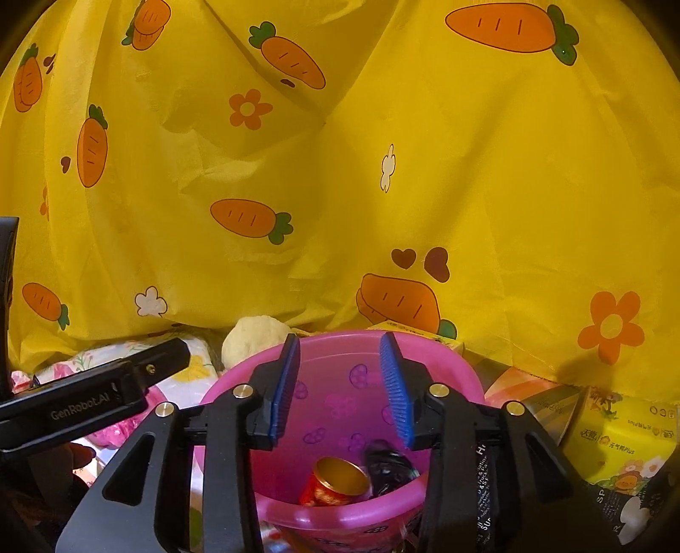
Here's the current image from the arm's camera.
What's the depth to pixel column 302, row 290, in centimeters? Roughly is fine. 57cm.
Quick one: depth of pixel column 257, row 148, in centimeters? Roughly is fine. 45cm.
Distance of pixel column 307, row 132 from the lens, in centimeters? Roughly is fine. 47cm.
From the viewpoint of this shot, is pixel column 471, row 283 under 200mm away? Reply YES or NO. NO.
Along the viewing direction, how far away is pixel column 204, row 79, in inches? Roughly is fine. 14in.
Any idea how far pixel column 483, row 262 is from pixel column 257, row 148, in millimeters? 440mm.
